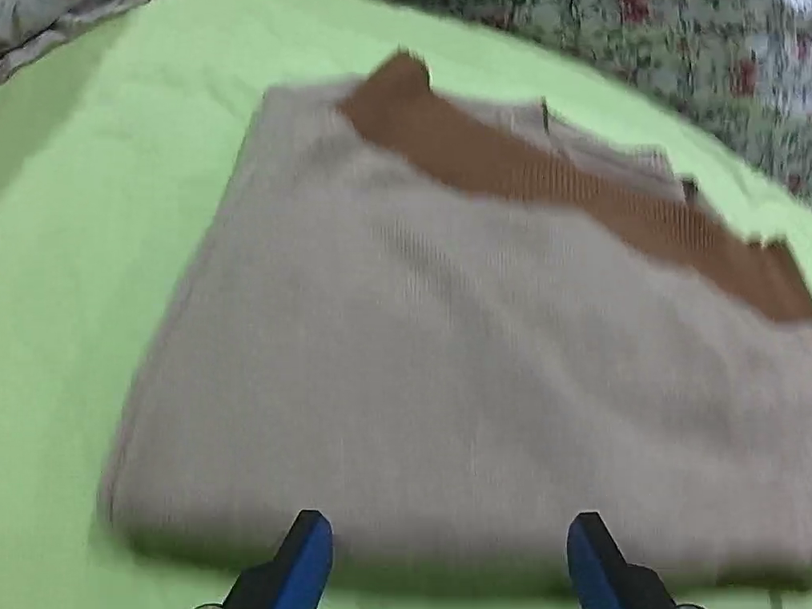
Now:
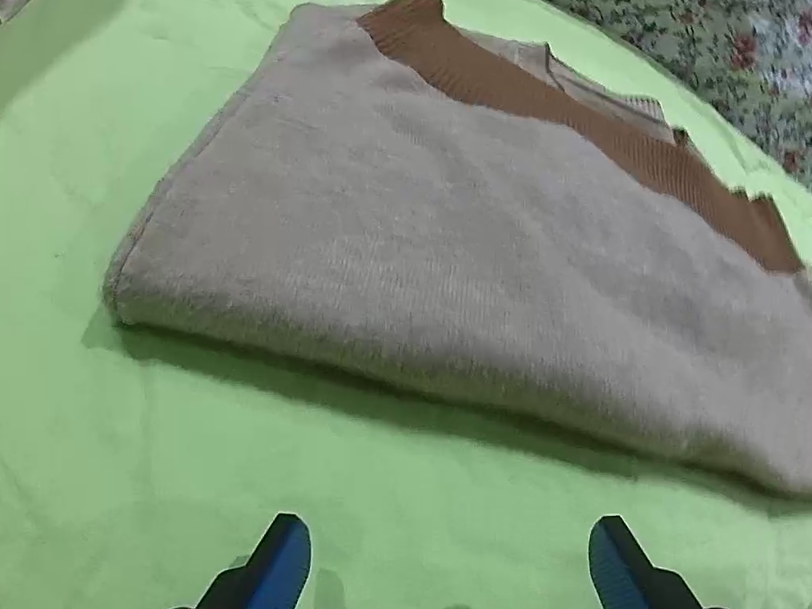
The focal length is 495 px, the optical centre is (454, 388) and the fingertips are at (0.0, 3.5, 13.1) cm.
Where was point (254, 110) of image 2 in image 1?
[233, 242]
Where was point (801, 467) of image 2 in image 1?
out of view
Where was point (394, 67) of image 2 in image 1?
[382, 161]
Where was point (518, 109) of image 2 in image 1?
[519, 192]
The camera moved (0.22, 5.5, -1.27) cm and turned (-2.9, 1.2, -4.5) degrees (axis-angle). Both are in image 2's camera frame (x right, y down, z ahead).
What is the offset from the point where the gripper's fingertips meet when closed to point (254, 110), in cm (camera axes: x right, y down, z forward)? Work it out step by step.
In image 1: (233, 242)
Lens distortion: too large to triangulate
Depth by eye ≈ 19.3 cm
Right of the camera ≈ -9.4 cm
Down from the camera ≈ -13.1 cm
From the fingertips = (right, down, depth) - fingertips = (-9.4, -13.1, 19.3) - (0.0, 3.5, 13.1) = (-9.4, -16.6, 6.2) cm
If I closed now, would that point be between the fingertips? no
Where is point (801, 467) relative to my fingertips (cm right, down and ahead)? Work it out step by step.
In image 1: out of view, so can't triangulate
Depth by eye ≈ 25.7 cm
Right of the camera ≈ 22.2 cm
Down from the camera ≈ 5.0 cm
From the fingertips = (right, down, depth) - fingertips = (22.2, 5.0, 25.7) - (0.0, 3.5, 13.1) = (22.2, 1.5, 12.6) cm
If I closed now, would that point be between the fingertips? no
